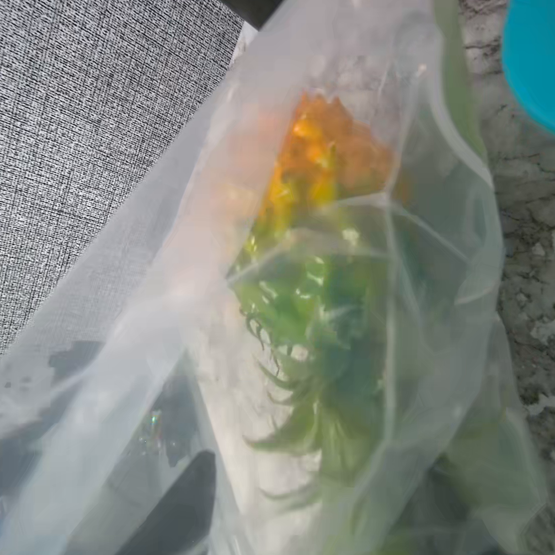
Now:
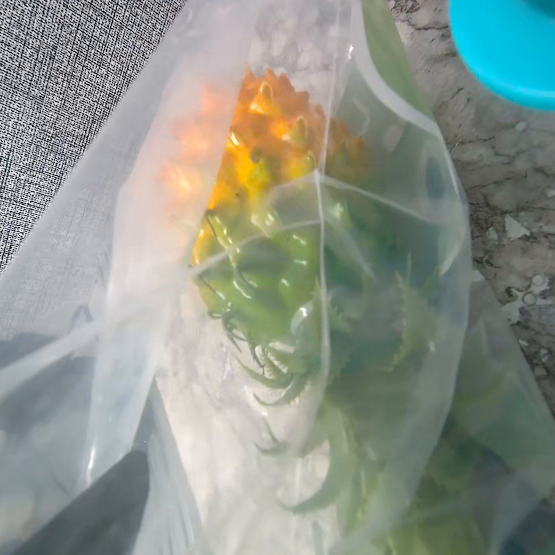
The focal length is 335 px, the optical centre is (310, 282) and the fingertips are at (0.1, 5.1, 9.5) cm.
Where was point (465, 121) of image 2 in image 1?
[510, 137]
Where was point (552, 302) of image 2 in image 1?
out of view
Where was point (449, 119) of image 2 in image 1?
[493, 135]
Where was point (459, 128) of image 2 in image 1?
[503, 144]
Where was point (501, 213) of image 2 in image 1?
[548, 229]
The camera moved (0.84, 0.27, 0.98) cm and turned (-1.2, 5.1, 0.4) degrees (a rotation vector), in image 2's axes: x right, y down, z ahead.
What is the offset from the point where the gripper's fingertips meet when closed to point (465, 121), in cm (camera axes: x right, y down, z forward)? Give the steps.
In image 1: (510, 137)
Lens distortion: small
Without the rotation = (510, 137) rotated by (1.2, -5.1, -0.4) degrees = (472, 134)
Shift in y = 134 - 121 = 13 px
Pixels from centre = 134 - 282 = -148 px
Depth = (focal length * move down - pixels from centre * move ahead) / shift = (335 * 0.27 - (-148) * 0.98) / 13 = (90.45 - (-145.04)) / 13 = 235.49 / 13 = 18.1 cm
Right of the camera: about 8.5 cm
Down from the camera: about -8.2 cm
From the fingertips = (right, down, depth) - fingertips = (8.5, -8.2, 18.1) - (0.1, 5.1, 9.5) = (8.4, -13.3, 8.6) cm
Between the fingers? no
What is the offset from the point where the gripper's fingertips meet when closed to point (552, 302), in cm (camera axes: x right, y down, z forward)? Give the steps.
In image 1: out of view, so can't triangulate
Depth: about 13.9 cm
Right of the camera = (x - centre x) * depth / focal length = (552 - 310) * 13.9 / 335 = 10.0 cm
Down from the camera = (y - centre y) * depth / focal length = (302 - 282) * 13.9 / 335 = 0.8 cm
From the fingertips = (right, down, depth) - fingertips = (10.0, 0.8, 13.9) - (0.1, 5.1, 9.5) = (9.9, -4.3, 4.4) cm
Between the fingers? no
